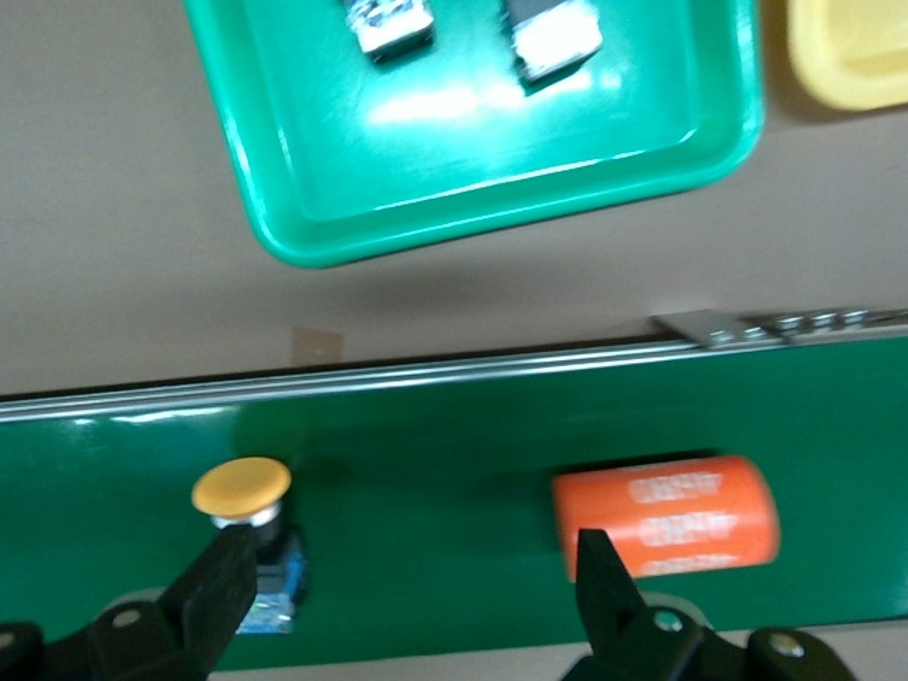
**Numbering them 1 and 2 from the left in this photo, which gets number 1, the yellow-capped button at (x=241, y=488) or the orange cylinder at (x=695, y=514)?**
the yellow-capped button

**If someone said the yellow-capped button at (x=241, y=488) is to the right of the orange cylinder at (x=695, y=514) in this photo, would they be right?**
no

